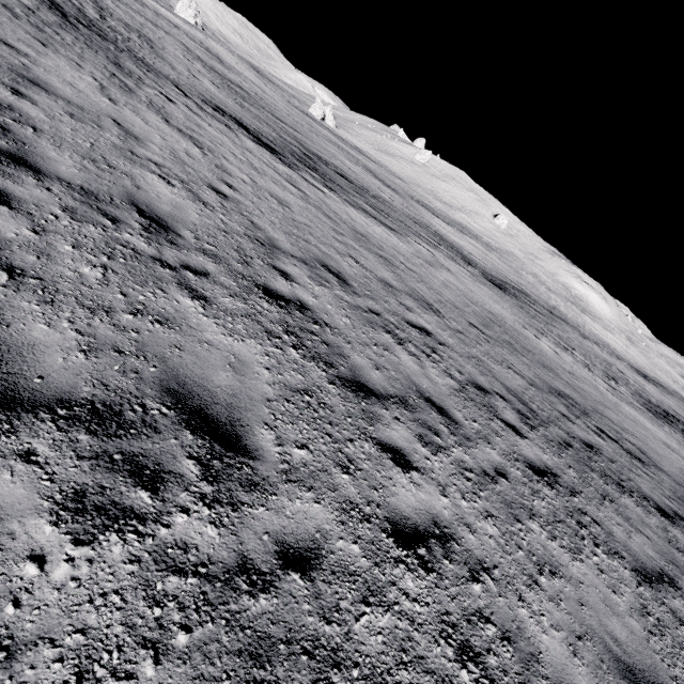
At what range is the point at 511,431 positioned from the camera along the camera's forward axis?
7.15 meters

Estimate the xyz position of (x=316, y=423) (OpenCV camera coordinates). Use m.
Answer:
(-0.30, 0.98, 4.11)

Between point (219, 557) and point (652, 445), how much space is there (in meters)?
17.8

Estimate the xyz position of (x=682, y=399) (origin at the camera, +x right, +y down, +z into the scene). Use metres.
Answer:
(48.24, 8.10, 48.47)

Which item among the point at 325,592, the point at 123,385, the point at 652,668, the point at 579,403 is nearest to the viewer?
the point at 325,592

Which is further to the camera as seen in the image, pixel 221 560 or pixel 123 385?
pixel 123 385

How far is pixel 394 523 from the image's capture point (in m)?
3.62

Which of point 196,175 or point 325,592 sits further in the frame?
point 196,175

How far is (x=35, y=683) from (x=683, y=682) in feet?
22.2

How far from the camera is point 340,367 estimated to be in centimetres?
536

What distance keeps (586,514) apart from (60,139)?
1137 cm

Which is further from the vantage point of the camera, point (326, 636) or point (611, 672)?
point (611, 672)

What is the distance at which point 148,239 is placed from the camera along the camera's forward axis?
507 cm

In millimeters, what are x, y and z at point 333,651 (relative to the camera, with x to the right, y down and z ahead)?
(-57, 2212, 2445)

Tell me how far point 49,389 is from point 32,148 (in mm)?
4782

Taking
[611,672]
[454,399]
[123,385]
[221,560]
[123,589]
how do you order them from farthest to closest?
[454,399]
[611,672]
[123,385]
[221,560]
[123,589]

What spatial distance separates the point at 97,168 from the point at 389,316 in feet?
20.8

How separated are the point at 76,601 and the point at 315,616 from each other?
1.56 meters

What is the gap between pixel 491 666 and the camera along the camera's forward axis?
3012mm

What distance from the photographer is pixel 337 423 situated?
431 cm

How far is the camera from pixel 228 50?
2322 inches

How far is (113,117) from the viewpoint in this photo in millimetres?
8195

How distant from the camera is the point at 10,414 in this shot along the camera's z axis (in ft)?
7.98
